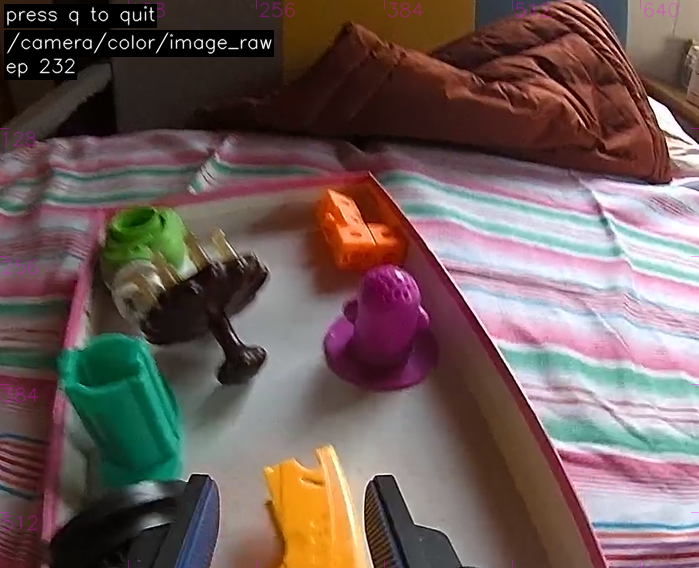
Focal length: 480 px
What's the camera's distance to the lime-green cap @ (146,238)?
0.248 m
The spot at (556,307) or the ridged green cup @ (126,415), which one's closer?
the ridged green cup @ (126,415)
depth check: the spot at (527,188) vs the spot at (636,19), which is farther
the spot at (636,19)
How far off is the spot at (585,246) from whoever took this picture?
0.351 m
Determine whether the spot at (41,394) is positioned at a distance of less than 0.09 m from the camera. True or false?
false
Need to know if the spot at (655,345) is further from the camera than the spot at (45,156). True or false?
false
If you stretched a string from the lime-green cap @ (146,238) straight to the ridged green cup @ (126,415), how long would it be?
0.124 m
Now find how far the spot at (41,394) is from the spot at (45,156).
0.341 m
